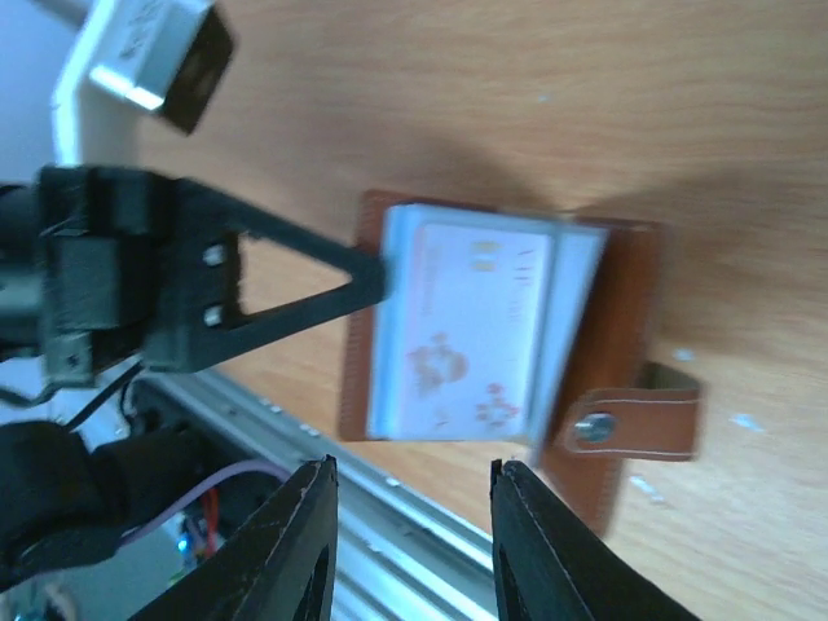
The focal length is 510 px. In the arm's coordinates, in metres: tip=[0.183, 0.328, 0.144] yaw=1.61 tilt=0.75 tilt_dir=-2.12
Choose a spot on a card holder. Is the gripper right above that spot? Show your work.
Card holder: pixel (625, 406)
Where the gripper would land: (625, 375)
Error right in the image ≈ 0.016 m
Error up in the image ≈ 0.002 m
Image right, in the arm's axes = (cos(yaw), sin(yaw)) = (cos(1.61), sin(1.61)) = (-0.039, 0.999)
Image up, in the arm's axes = (-sin(yaw), cos(yaw)) = (-0.999, -0.039)
Move = error right · image right + error up · image up = 0.016 · (-0.039, 0.999) + 0.002 · (-0.999, -0.039) = (-0.003, 0.016) m
Target = tip + move = (0.183, 0.328) + (-0.003, 0.016) = (0.180, 0.344) m
Length of the move = √((-0.003)² + 0.016²) = 0.016 m
Lined up (within 0.02 m)? 0.016 < 0.02, so yes
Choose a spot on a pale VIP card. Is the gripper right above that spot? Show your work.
Pale VIP card: pixel (475, 281)
Where the gripper would land: (625, 375)
Error right in the image ≈ -0.048 m
Error up in the image ≈ 0.038 m
Image right, in the arm's axes = (cos(yaw), sin(yaw)) = (cos(1.61), sin(1.61)) = (-0.039, 0.999)
Image up, in the arm's axes = (-sin(yaw), cos(yaw)) = (-0.999, -0.039)
Move = error right · image right + error up · image up = -0.048 · (-0.039, 0.999) + 0.038 · (-0.999, -0.039) = (-0.036, -0.049) m
Target = tip + move = (0.183, 0.328) + (-0.036, -0.049) = (0.147, 0.279) m
Length of the move = √((-0.036)² + (-0.049)²) = 0.061 m
Lined up (within 0.02 m)? 0.061 ≥ 0.02, so no
